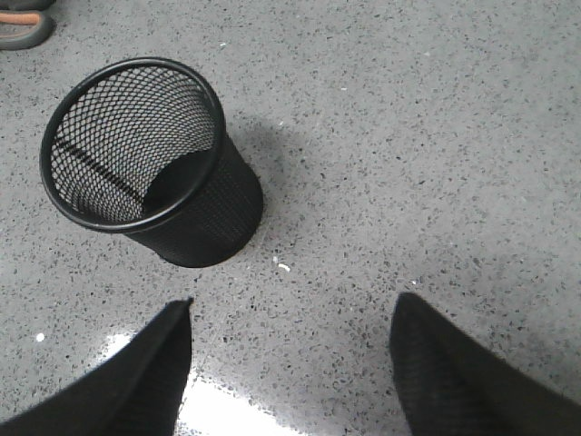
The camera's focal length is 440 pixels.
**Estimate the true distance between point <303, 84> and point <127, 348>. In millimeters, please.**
256 mm

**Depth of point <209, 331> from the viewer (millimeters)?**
263 mm

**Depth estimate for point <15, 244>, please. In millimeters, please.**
303 mm

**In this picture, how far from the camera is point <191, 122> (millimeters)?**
265 mm

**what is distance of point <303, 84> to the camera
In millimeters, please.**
314 mm

